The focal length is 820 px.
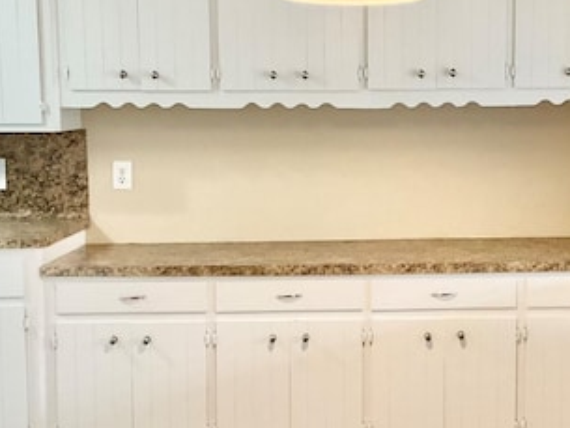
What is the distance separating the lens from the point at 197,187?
12.0 feet

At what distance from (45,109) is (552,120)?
2.13 m

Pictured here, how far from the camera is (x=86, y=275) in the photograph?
3224 mm

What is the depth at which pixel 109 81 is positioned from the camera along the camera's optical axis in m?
3.36

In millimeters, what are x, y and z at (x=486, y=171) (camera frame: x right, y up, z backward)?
(895, 190, -3539)

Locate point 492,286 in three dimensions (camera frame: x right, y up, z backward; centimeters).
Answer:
(80, -28, -309)

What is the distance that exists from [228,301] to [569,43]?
1.70m

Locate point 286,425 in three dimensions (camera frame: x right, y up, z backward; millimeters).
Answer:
(13, -817, -3207)

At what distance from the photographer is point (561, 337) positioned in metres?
3.09

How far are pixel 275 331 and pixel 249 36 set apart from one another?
3.84ft

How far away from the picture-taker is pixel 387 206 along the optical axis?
3.60 metres

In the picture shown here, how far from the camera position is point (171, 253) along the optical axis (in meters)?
3.44

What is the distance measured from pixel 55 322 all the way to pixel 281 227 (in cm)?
100

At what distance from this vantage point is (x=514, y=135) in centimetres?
352

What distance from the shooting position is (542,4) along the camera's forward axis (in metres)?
3.16

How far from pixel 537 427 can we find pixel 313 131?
1547 mm

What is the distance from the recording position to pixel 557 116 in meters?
3.48

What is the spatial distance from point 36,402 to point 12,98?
1.20 meters
